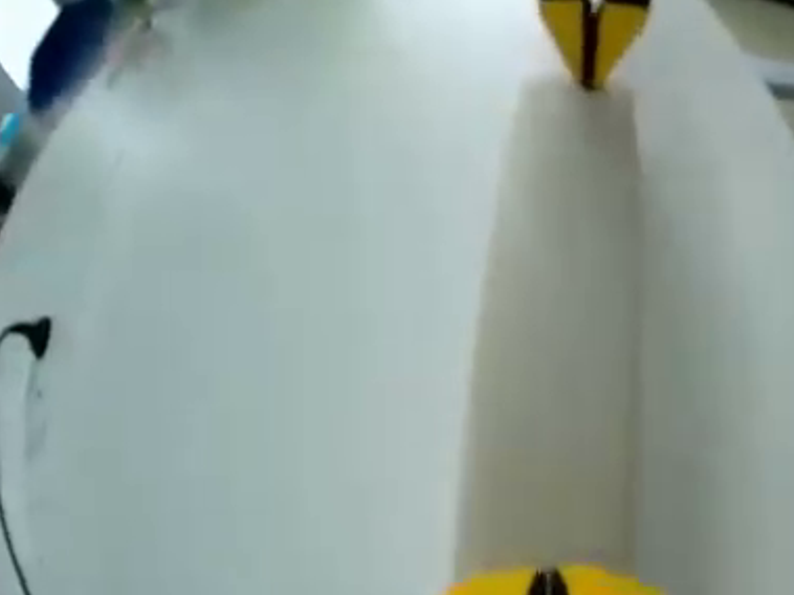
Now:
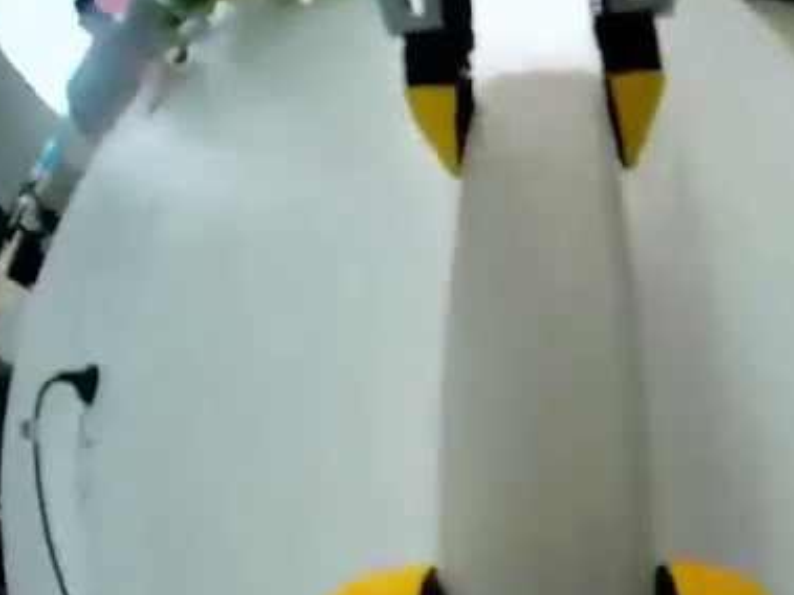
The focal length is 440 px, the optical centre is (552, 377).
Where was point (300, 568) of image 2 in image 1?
[224, 479]
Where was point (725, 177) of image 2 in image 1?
[635, 122]
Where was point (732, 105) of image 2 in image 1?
[651, 65]
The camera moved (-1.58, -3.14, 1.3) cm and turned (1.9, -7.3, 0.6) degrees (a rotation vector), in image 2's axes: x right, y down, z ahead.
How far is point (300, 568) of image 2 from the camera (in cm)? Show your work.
Match in image 1: (224, 479)
Lens distortion: too large to triangulate
Estimated depth ≈ 15.8 cm
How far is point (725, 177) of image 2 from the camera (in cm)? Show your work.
Match in image 1: (635, 122)
Lens distortion: too large to triangulate
Estimated depth ≈ 18.7 cm
